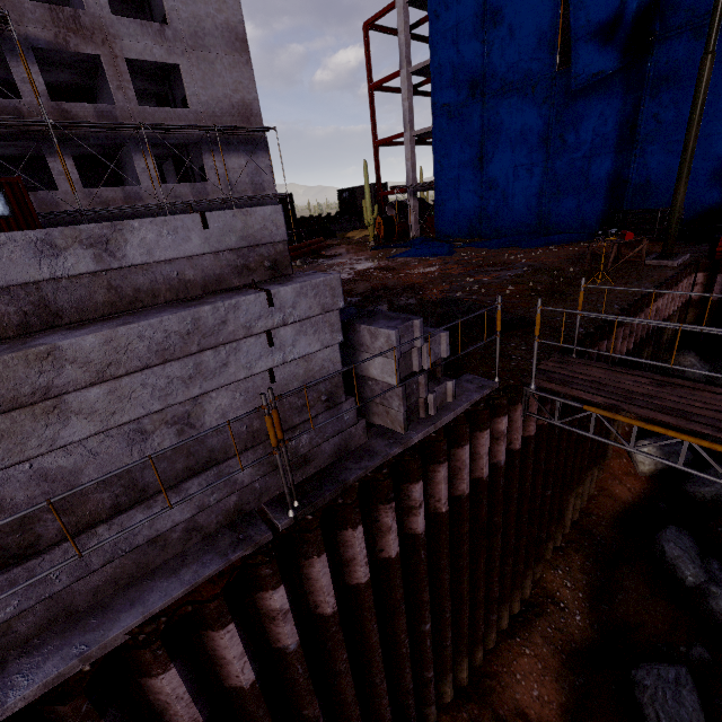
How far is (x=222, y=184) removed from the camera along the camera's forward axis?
24094 millimetres

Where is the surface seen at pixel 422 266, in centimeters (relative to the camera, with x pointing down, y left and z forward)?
(-461, -301, 1766)

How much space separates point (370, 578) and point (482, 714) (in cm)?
542

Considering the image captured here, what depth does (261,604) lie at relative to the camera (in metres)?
3.52

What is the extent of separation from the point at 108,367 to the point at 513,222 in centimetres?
2412

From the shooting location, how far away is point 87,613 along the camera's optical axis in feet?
9.91

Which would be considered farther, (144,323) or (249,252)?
(249,252)

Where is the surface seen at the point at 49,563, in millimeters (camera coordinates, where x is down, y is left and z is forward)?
(1558, 2400, 2777)

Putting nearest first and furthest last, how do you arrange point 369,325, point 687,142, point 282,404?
point 282,404
point 369,325
point 687,142

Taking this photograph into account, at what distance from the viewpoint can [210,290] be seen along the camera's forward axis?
370 cm

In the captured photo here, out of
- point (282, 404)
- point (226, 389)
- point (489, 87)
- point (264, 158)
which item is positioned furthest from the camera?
point (264, 158)

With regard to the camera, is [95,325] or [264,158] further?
[264,158]

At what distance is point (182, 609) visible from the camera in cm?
301

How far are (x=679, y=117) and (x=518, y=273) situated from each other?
1097 cm

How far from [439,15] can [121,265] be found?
27.9 metres

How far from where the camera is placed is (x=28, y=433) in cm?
254

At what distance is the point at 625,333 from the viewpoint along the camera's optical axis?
8.79 m

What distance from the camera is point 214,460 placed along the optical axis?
351 cm

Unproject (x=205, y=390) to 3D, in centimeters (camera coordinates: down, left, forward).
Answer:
(27, 141, 327)

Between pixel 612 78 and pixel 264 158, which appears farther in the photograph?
pixel 264 158

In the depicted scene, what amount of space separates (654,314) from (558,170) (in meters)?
13.0

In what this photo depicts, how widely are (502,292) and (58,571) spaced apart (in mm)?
11326

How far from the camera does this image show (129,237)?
124 inches
